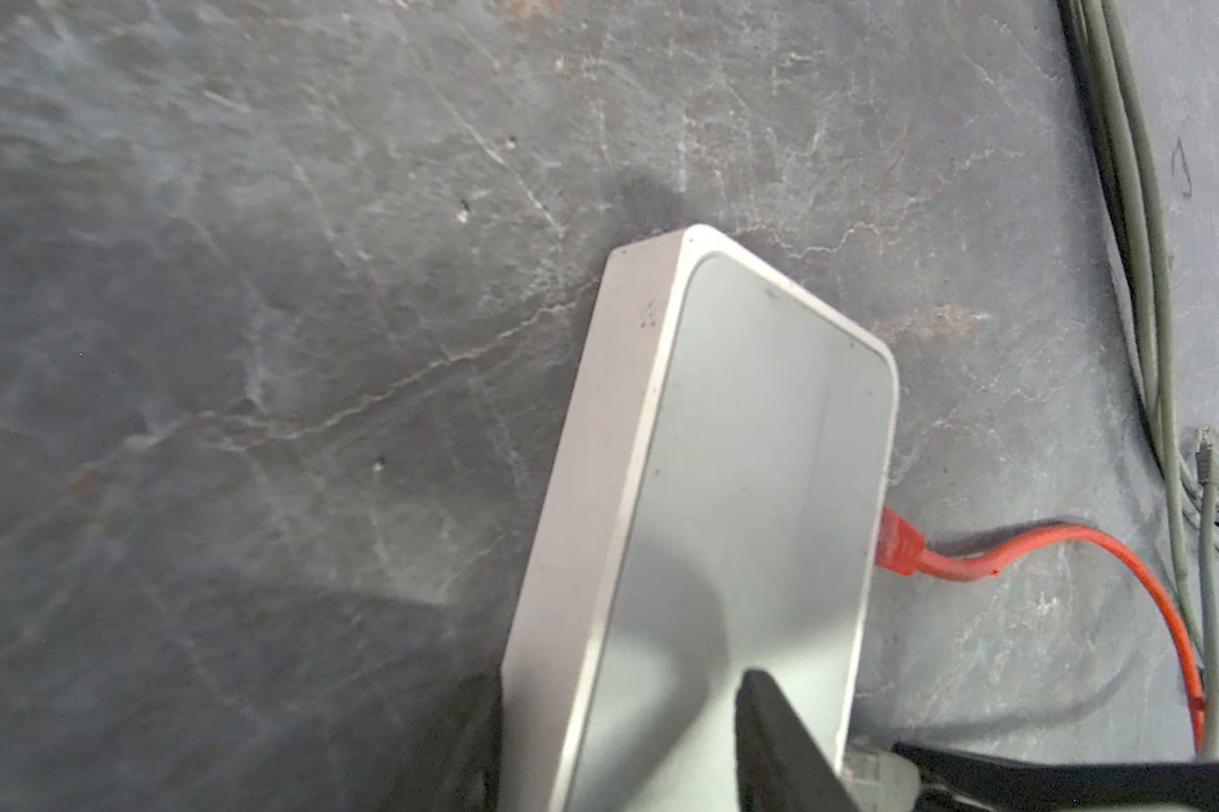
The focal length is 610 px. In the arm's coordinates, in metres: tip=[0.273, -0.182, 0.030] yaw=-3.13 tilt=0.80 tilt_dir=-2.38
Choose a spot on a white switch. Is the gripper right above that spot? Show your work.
White switch: at (724, 489)
Where the gripper would land: (602, 717)
Error right in the picture ≈ 0.020 m
Error up in the picture ≈ 0.032 m
Picture right, in the arm's axes = (cos(yaw), sin(yaw)) = (cos(-3.13), sin(-3.13)) = (-1.000, -0.012)
Picture up, in the arm's axes = (-sin(yaw), cos(yaw)) = (0.012, -1.000)
Move = error right × picture right + error up × picture up = 0.020 × (-1.000, -0.012) + 0.032 × (0.012, -1.000) = (-0.020, -0.032) m
Target = tip + move = (0.273, -0.182) + (-0.020, -0.032) = (0.253, -0.214) m
Length of the move = √((-0.020)² + (-0.032)²) = 0.038 m
Lined up (within 0.02 m)? 0.038 ≥ 0.02, so no
